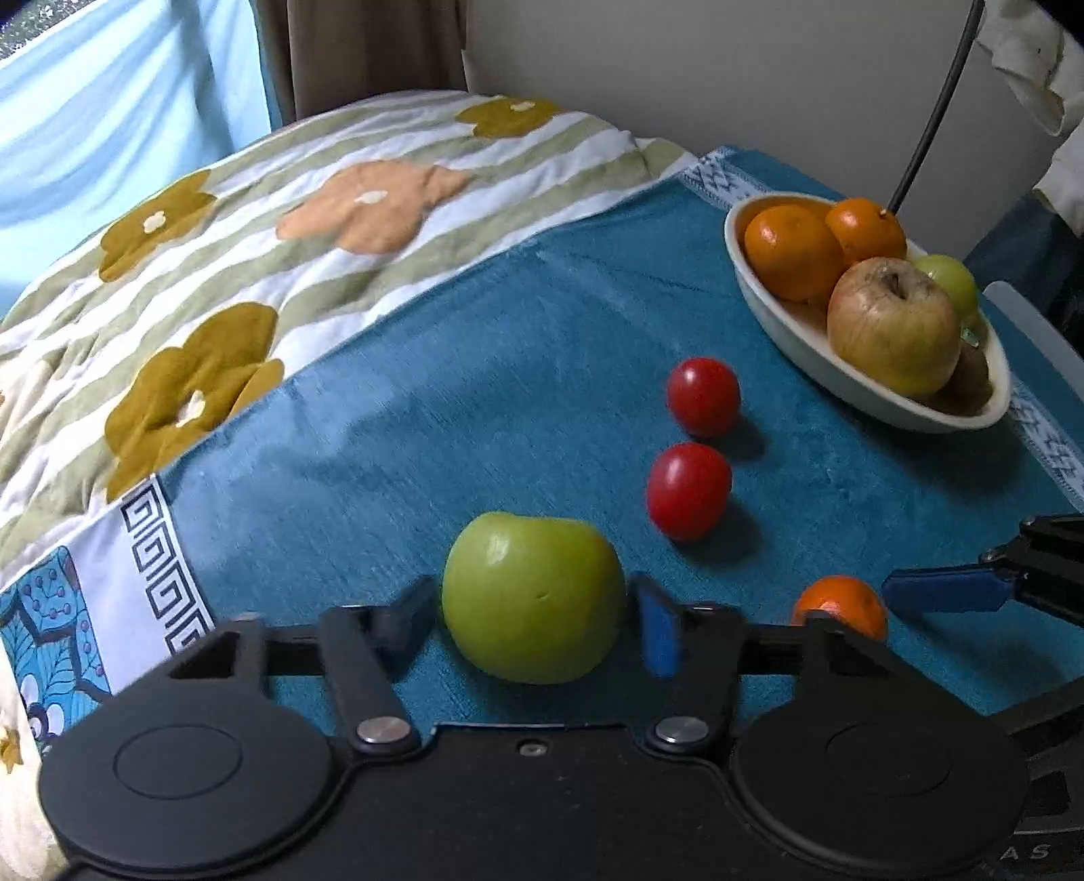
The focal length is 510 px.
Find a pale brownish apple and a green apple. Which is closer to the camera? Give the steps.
Pale brownish apple: pixel (893, 325), depth ~ 17.1 cm
Green apple: pixel (532, 594), depth ~ 11.7 cm
Depths: 11.7 < 17.1
Answer: green apple
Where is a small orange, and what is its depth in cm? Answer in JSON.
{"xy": [845, 598], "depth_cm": 14.0}
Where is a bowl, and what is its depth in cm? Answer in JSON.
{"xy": [796, 329], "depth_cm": 19.8}
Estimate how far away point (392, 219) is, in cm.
62.2
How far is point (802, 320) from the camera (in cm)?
24.0
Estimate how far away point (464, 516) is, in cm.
18.7
